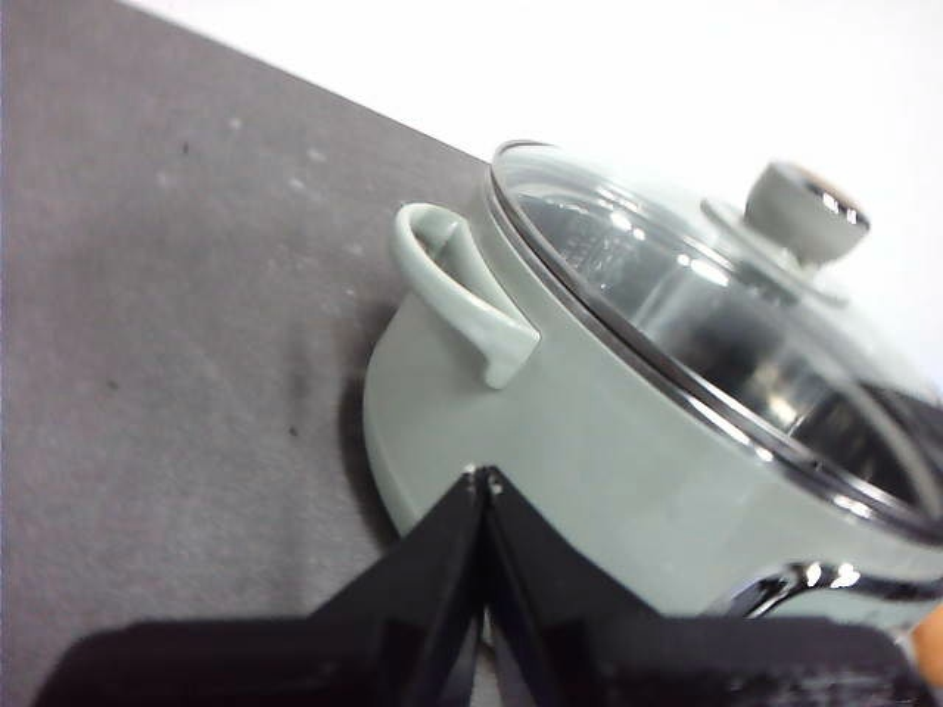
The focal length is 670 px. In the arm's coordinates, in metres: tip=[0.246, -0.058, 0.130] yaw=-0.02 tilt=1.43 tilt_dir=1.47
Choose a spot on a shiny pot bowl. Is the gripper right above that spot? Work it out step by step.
Shiny pot bowl: pixel (629, 342)
Spot straight below the gripper: below the image
Offset right in the image ≈ 0.038 m
Offset up in the image ≈ 0.065 m
Image right, in the arm's axes = (cos(yaw), sin(yaw)) = (cos(-0.02), sin(-0.02)) = (1.000, -0.020)
Image up, in the arm's axes = (-sin(yaw), cos(yaw)) = (0.020, 1.000)
Move = offset right × image right + offset up × image up = 0.038 × (1.000, -0.020) + 0.065 × (0.020, 1.000) = (0.039, 0.064) m
Goal = tip + move = (0.246, -0.058) + (0.039, 0.064) = (0.285, 0.006) m
Length of the move = √(0.039² + 0.064²) = 0.075 m
Lined up (within 0.02 m)? 0.075 ≥ 0.02, so no
